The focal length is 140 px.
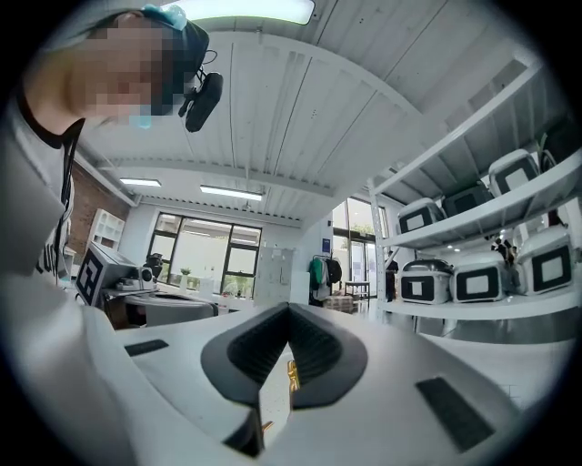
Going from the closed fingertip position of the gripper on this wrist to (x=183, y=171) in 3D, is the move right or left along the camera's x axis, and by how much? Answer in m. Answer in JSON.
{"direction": "left", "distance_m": 1.874}

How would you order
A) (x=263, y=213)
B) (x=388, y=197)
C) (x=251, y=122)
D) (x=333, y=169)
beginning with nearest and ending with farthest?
1. (x=388, y=197)
2. (x=251, y=122)
3. (x=333, y=169)
4. (x=263, y=213)

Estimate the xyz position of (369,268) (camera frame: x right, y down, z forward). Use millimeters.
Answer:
(2558, 1170, 4001)

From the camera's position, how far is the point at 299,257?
364.7cm

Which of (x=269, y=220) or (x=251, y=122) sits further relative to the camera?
(x=269, y=220)

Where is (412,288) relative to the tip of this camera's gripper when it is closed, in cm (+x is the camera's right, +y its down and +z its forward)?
(71.6, 26.9, 50.3)

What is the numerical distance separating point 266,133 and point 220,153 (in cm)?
83.6

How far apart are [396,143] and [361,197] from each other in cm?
355.6

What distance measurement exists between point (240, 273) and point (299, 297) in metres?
1.670

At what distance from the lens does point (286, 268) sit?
3348 mm

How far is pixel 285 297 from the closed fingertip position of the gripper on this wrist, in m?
3.370

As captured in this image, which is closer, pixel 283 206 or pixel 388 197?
pixel 388 197

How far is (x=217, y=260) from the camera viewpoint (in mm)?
3388

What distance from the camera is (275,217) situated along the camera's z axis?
151.30 inches

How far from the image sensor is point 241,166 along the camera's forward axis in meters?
2.092

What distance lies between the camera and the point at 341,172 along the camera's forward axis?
212.0 cm

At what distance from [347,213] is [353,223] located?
389mm

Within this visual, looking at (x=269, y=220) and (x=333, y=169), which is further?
(x=269, y=220)

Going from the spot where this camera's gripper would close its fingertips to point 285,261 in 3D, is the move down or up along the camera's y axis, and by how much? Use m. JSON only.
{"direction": "down", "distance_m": 0.672}

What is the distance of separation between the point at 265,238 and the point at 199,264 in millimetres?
1917

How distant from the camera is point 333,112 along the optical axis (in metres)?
1.196

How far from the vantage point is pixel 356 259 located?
4.090 meters

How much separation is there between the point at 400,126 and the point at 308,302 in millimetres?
3653

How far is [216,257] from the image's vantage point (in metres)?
3.408

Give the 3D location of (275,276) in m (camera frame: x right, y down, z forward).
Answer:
(-0.353, 1.061, 3.248)

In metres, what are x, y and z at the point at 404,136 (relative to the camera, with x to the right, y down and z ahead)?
(1.337, -1.137, 1.132)

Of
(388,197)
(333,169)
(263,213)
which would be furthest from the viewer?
(263,213)
